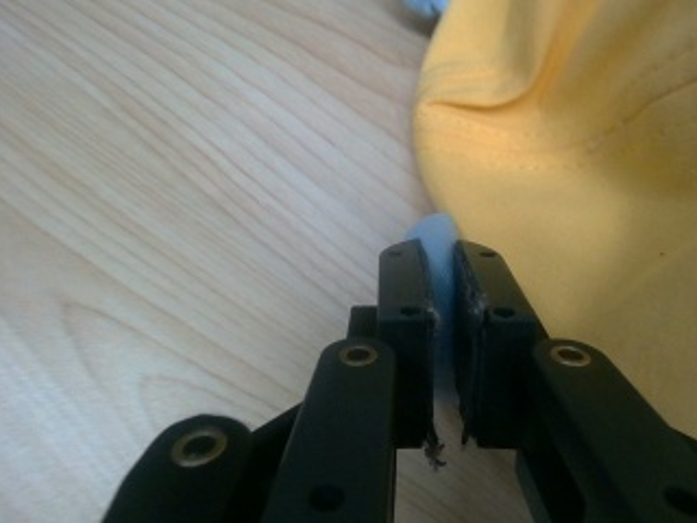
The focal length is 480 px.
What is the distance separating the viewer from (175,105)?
162 millimetres

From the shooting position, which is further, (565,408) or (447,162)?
(447,162)

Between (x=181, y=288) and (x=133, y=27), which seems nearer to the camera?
(x=181, y=288)

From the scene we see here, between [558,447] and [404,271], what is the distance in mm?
43

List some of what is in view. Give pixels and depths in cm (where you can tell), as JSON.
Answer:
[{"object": "light blue strip", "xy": [430, 232], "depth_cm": 11.6}, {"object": "cap", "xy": [669, 164]}]

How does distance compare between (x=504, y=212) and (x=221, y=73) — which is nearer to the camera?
(x=504, y=212)

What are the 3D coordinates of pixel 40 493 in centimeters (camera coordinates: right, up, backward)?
(-6.9, -5.2, -11.3)

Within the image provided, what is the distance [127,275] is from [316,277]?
0.171 ft

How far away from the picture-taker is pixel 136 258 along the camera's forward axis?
0.138 m

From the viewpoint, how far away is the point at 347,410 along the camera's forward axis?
6.1cm

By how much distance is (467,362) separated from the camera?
83mm

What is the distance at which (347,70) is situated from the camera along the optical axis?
0.552ft

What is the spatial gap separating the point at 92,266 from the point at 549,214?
132 mm

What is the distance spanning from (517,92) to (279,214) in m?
0.088

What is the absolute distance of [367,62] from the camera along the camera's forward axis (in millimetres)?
170

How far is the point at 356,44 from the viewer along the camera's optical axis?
0.174 m

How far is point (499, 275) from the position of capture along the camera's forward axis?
88 mm

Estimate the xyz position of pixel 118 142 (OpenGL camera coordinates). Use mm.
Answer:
(-72, 38, -156)
